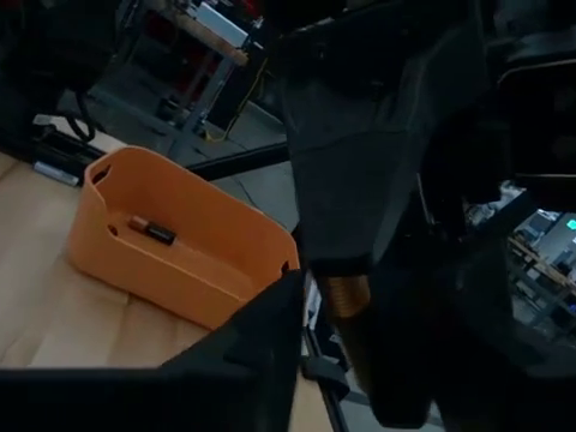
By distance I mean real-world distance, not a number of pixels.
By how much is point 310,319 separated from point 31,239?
0.960 ft

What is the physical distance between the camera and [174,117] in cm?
285.8

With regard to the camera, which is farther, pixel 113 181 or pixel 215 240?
pixel 215 240

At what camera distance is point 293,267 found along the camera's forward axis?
42.8cm

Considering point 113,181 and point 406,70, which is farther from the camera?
point 113,181

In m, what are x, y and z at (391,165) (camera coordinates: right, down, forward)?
(0.021, -0.010, 0.077)

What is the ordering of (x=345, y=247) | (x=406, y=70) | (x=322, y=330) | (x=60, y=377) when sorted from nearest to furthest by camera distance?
(x=60, y=377) → (x=345, y=247) → (x=406, y=70) → (x=322, y=330)

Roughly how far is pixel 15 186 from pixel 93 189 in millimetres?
133

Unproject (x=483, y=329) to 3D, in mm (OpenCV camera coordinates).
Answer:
(35, 20, 66)

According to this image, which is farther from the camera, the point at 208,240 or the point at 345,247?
the point at 208,240

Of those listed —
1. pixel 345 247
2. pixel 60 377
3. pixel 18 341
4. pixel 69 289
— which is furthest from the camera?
pixel 69 289

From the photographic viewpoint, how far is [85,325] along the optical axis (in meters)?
0.292

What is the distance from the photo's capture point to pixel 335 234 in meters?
0.071

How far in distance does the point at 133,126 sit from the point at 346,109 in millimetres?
2734

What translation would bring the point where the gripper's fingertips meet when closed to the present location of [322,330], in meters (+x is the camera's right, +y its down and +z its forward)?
(0.024, 0.120, 0.362)

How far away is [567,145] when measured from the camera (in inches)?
5.07

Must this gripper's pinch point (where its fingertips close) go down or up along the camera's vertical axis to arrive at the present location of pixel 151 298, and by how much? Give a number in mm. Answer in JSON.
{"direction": "down", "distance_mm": 50}

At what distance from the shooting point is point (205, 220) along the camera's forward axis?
1.490 ft

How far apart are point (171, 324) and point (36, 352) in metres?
0.104

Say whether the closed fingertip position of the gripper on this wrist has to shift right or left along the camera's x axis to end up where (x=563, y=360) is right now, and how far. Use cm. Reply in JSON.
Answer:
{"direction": "right", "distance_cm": 2.3}

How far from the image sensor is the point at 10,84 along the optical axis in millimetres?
404

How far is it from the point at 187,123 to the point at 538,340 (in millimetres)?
2839

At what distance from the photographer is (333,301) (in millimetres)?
76

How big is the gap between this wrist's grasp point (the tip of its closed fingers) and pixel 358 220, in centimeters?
4.2

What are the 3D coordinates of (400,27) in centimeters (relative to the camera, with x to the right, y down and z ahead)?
(2.9, -4.9, 9.9)

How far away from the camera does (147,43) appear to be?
287.5 cm
